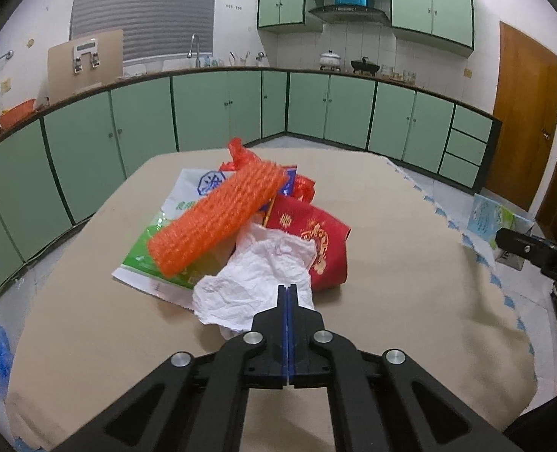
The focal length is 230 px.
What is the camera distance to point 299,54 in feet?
7.55

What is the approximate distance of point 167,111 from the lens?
1267mm

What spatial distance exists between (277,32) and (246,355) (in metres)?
3.31

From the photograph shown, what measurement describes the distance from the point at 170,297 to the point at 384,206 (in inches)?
11.63

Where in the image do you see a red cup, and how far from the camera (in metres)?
(316, 239), 0.190 metres

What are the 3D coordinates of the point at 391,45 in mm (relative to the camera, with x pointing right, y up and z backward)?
(1170, 1937, -1673)

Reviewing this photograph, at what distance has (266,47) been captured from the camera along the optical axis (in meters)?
2.26

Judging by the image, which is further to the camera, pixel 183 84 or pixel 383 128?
pixel 383 128

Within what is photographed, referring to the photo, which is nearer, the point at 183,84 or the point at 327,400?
the point at 327,400

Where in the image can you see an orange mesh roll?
[218,216]

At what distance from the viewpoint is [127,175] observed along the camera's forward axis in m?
1.23

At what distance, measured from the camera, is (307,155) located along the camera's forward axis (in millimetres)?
466

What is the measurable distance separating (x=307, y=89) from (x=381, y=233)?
2.27 m

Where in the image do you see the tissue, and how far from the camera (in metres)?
(255,276), 0.157 metres

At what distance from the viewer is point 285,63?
2.47 meters

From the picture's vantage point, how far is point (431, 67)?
155.9cm

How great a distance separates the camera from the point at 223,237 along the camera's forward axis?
6.64 inches

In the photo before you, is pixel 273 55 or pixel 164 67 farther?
pixel 273 55

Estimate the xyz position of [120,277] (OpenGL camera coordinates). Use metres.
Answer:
(-0.161, -0.051, -0.191)

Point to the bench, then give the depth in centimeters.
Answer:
(399, 246), 24.2 centimeters

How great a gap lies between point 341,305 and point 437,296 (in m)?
0.10
